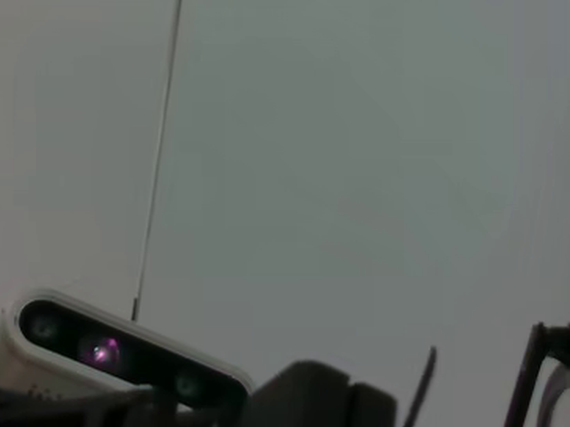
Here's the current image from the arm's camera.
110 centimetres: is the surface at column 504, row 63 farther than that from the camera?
no
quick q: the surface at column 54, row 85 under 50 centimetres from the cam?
no
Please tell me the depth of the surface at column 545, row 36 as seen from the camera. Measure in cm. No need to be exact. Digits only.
76
